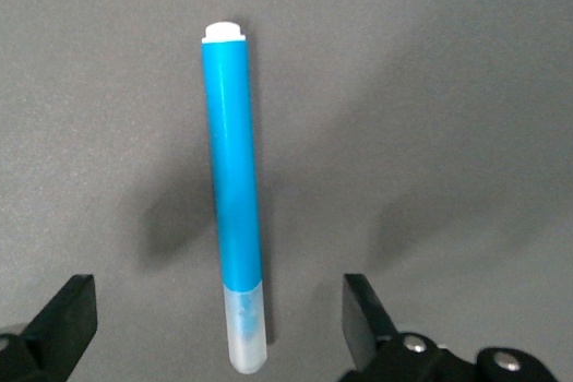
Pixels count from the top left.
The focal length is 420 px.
**Question:** To grasp the blue marker near (225, 46), what opening width is needed (mm)? Reply in plain English.
**Answer:** 15 mm, roughly.

**Question:** Guess the length of the blue marker near (225, 46). Answer in mm. Reply in plain English.
**Answer:** 133 mm, roughly.

**Question:** What's the camera's distance to the blue marker near (225, 46) (mm)? Reply in plain English.
**Answer:** Roughly 139 mm.

